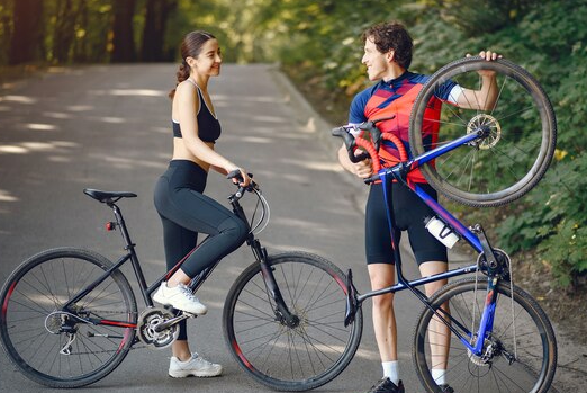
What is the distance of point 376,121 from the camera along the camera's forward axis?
4.70 metres

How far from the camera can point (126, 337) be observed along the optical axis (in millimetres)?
5116

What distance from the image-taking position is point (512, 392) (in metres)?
5.02

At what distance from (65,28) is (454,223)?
30032 millimetres

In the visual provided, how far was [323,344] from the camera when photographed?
564 centimetres

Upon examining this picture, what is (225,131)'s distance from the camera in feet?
44.3

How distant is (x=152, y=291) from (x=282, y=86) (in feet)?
49.3

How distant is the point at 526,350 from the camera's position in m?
5.43

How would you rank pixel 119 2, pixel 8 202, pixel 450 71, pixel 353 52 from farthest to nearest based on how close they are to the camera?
pixel 119 2, pixel 353 52, pixel 8 202, pixel 450 71

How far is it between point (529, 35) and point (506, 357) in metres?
6.23

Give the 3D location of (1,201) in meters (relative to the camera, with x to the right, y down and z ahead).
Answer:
(-3.19, 0.05, 9.30)

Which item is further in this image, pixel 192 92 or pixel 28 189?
pixel 28 189

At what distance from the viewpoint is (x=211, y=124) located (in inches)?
199

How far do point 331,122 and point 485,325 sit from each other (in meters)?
9.69

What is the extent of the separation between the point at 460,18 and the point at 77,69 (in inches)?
617

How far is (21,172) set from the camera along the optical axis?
10479 millimetres

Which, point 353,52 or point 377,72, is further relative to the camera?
point 353,52

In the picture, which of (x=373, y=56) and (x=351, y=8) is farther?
(x=351, y=8)

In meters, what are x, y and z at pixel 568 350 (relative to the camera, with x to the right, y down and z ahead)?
(1.90, 1.06, 5.82)

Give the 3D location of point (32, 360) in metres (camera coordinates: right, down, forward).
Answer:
(-1.65, 1.04, 5.35)

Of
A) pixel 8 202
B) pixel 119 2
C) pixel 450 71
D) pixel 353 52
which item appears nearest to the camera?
pixel 450 71

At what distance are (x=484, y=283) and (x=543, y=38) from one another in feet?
18.9

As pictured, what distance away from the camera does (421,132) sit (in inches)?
178
